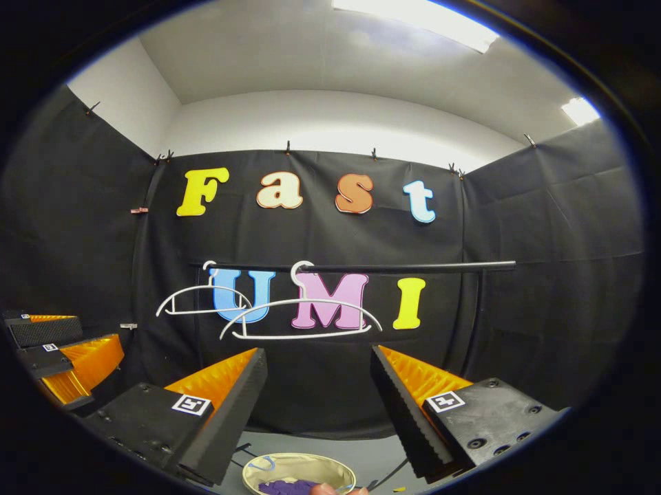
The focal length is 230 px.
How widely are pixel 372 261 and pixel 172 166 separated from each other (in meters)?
1.30

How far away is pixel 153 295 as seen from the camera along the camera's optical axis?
33.95 inches

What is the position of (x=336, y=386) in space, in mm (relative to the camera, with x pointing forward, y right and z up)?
(929, 44, -807)

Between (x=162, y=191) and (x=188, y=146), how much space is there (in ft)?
1.92

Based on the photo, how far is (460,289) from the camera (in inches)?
43.17

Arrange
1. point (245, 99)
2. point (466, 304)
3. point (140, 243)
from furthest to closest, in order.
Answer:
point (245, 99)
point (466, 304)
point (140, 243)

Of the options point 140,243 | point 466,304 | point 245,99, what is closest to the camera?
point 140,243

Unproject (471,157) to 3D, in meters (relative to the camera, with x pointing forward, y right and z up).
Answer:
(1.696, 1.419, 1.025)

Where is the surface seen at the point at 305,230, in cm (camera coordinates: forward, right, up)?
(105.1, -12.0, 9.2)

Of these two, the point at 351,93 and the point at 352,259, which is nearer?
the point at 352,259

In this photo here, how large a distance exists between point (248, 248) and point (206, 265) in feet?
1.21

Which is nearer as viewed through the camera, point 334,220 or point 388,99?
point 334,220

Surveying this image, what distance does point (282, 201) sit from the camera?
1.06m

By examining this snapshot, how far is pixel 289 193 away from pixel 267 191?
114 millimetres

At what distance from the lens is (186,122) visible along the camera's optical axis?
50.98 inches

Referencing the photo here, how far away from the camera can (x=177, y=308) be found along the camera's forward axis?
901 millimetres

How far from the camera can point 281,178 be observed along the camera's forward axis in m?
1.09

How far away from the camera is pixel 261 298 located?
3.120 ft

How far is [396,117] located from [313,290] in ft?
6.29

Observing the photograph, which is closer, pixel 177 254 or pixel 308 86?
pixel 177 254

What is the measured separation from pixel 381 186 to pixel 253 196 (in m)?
0.69

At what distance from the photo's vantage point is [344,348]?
0.96 meters

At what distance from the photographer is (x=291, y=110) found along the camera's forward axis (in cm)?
155.5
